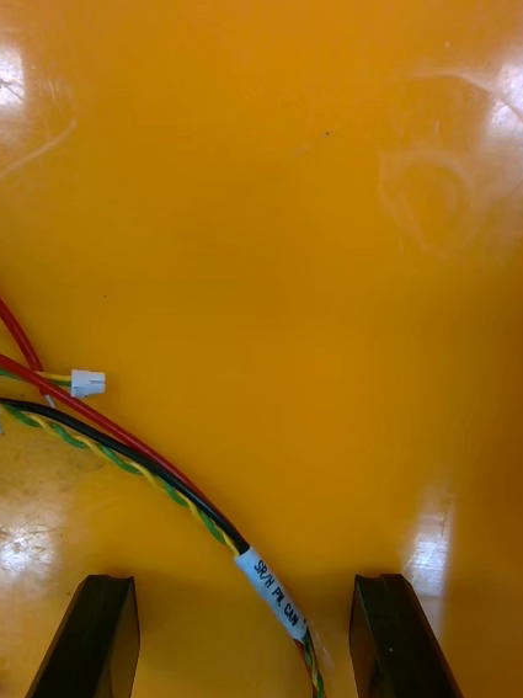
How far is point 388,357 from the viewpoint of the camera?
0.294 feet

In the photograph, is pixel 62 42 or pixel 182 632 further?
pixel 182 632

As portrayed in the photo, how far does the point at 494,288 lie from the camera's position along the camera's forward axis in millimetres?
87

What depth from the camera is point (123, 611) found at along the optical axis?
3.51 inches

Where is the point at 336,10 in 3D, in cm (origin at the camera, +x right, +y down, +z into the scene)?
(1.2, -5.2, 7.5)

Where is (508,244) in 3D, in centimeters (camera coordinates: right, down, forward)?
(4.3, -1.8, 8.5)

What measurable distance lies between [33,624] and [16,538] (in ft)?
0.07

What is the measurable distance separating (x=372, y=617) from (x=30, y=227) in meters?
0.09

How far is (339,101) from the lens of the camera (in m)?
0.08

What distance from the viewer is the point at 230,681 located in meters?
0.11

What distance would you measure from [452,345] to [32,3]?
8.9 cm

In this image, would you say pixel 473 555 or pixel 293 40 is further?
pixel 473 555

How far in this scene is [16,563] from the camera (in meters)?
0.10

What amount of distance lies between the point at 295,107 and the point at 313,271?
1.04 inches

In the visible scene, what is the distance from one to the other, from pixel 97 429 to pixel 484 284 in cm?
7.6

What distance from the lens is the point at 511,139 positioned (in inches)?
3.18

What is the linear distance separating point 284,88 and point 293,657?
0.11 metres

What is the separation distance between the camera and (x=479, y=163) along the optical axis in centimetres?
8.1

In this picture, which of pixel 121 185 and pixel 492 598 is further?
pixel 492 598

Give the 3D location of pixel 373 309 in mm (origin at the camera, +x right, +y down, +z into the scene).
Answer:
(20, -7, 87)

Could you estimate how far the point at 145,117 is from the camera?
0.08 metres
